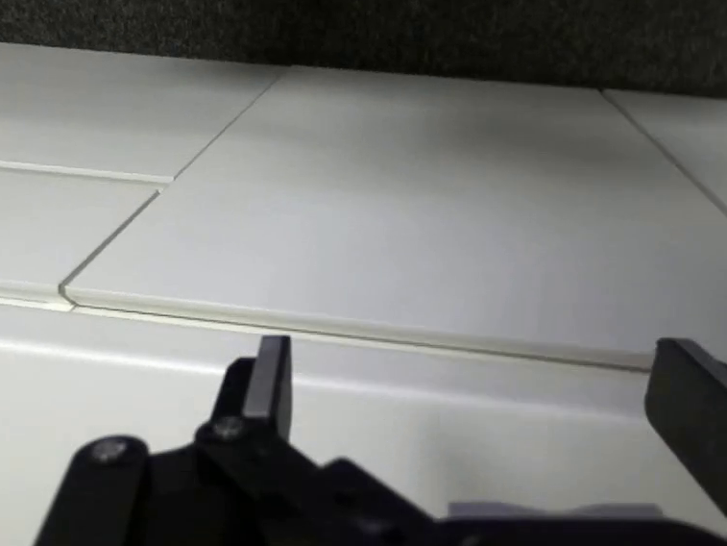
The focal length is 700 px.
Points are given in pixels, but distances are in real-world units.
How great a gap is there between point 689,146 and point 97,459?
0.750 meters

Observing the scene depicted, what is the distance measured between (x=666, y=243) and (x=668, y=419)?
0.368 meters

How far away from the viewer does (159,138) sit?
662mm

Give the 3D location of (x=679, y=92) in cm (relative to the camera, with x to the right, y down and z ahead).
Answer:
(44.8, -25.6, 101.6)

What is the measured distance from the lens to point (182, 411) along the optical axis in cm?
33.5

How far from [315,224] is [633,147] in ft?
1.331

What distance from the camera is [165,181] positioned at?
0.556 meters

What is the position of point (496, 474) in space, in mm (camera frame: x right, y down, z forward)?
(64, 97, 340)

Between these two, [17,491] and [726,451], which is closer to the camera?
[726,451]

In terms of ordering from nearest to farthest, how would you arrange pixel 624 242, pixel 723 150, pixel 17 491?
pixel 17 491 < pixel 624 242 < pixel 723 150

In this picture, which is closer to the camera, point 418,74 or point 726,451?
point 726,451

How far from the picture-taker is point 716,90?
1.029m

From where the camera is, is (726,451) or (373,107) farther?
(373,107)

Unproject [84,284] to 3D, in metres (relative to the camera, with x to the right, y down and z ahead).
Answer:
(-0.156, 0.006, 0.388)

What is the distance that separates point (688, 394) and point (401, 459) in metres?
0.207

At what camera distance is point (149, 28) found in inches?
42.78

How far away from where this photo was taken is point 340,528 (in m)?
0.085

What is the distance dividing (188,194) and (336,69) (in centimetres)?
57.9

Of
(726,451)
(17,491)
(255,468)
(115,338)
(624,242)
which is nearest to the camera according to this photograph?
(255,468)

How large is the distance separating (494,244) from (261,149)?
26.4cm

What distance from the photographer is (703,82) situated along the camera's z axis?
102.3 cm

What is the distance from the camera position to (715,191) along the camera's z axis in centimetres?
60.6

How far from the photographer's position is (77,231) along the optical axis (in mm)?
455
